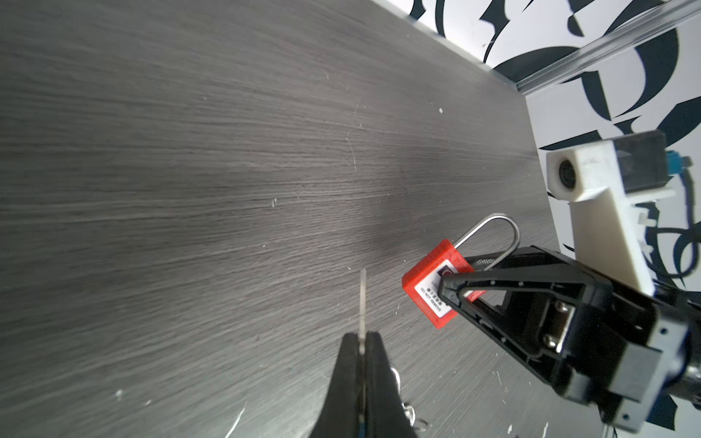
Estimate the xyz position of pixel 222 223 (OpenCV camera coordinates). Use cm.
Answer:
(-8.3, 0.8, 14.9)

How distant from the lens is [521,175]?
1.588 feet

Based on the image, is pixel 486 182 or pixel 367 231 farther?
pixel 486 182

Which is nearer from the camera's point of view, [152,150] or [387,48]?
[152,150]

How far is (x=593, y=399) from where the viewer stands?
0.14m

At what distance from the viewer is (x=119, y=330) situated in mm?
115

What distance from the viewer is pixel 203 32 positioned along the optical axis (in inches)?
6.37

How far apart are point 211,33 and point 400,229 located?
20.7cm

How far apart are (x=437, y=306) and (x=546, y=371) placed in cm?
6.8

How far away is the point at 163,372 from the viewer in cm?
12.1

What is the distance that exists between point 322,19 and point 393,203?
0.18 meters

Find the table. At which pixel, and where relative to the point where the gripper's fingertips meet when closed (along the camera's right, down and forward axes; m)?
(190,190), offset (-0.097, -0.061, 0.048)

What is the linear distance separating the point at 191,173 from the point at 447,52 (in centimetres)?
38.9

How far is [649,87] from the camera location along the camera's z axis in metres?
0.48

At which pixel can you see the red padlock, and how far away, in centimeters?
(424, 282), 17.0 centimeters

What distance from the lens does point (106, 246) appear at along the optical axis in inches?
4.61

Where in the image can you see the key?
(363,299)

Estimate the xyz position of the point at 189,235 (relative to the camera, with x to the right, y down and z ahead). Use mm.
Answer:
(-96, 14, 138)

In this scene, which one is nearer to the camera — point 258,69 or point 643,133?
point 643,133

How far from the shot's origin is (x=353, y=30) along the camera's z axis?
254mm
